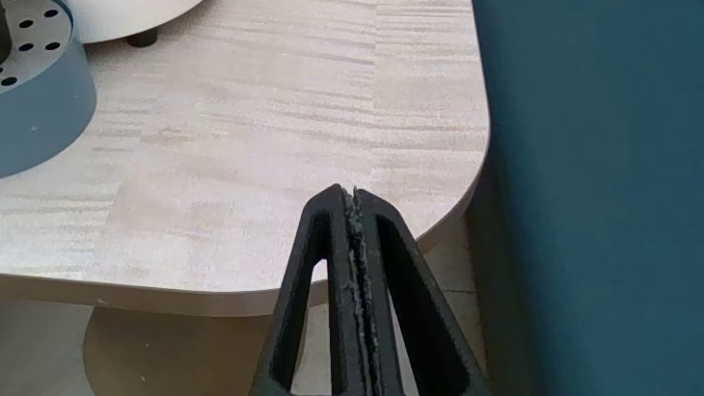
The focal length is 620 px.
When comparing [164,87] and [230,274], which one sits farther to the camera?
[164,87]

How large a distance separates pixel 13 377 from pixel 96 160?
2.840ft

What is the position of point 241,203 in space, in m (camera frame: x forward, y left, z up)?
(0.323, 0.058, -0.003)

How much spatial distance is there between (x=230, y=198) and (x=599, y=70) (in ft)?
2.59

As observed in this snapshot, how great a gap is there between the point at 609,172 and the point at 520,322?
0.23 m

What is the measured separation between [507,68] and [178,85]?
0.67 m

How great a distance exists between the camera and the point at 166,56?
0.41 m

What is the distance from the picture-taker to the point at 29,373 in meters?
1.01

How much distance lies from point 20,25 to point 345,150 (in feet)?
0.65

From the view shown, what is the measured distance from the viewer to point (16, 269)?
0.28 metres

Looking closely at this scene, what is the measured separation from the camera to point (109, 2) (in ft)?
1.24

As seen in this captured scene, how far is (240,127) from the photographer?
0.36 metres

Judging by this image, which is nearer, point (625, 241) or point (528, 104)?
point (625, 241)

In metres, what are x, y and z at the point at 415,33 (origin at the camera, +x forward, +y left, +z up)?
(0.446, -0.042, 0.113)

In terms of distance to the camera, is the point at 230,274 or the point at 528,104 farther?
the point at 528,104

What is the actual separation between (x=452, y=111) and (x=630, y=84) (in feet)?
2.17

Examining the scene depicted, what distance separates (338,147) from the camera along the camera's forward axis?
1.177 ft

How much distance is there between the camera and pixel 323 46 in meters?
0.43

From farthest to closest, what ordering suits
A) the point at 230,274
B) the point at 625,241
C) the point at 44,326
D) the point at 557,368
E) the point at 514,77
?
the point at 44,326 → the point at 514,77 → the point at 625,241 → the point at 557,368 → the point at 230,274

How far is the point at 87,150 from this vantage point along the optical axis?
34.3 centimetres

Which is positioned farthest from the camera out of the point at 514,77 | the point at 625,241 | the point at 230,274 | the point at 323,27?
the point at 514,77

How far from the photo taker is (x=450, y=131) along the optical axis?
1.230ft

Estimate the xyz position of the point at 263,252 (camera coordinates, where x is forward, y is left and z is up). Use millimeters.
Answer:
(301, 44, -27)
